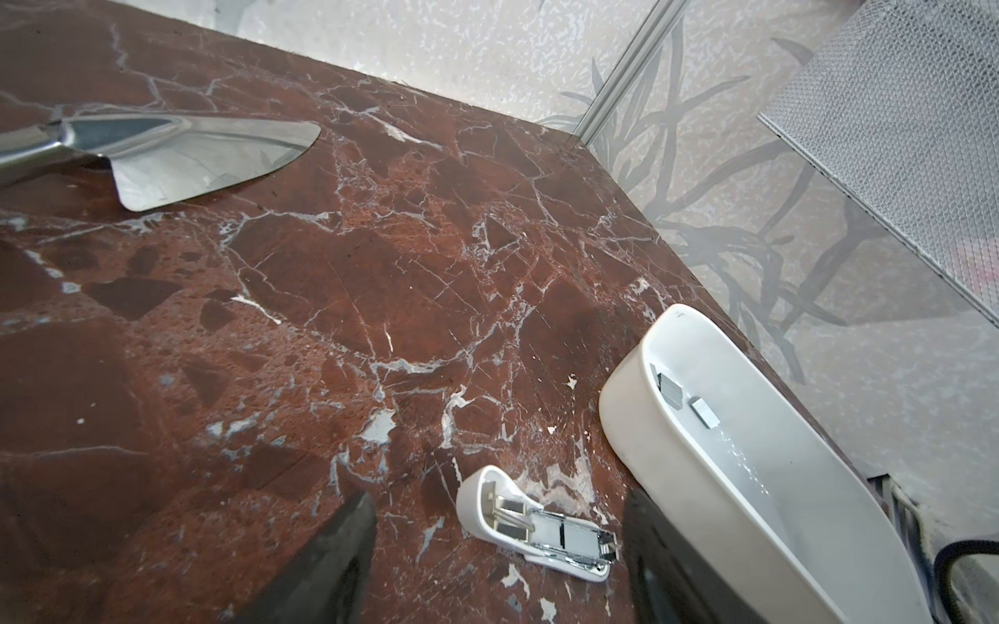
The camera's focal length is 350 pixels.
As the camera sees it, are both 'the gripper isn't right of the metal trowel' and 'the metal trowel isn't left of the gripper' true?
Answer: no
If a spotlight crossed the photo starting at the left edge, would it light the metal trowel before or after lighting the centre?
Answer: before
